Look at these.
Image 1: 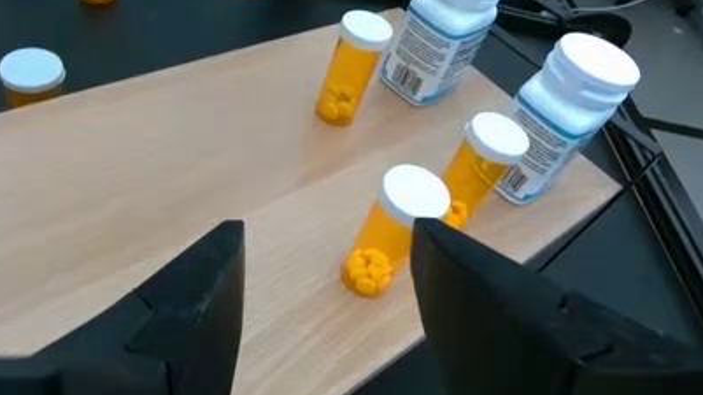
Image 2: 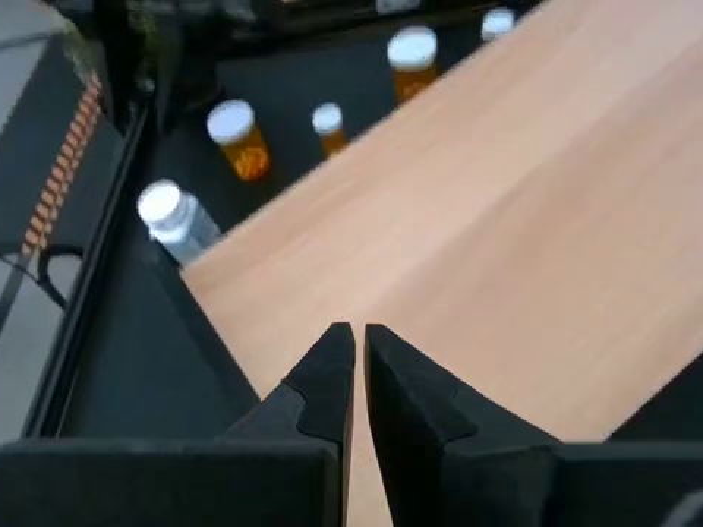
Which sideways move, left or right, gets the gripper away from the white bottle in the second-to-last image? Left.
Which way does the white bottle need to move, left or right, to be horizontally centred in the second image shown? Right.
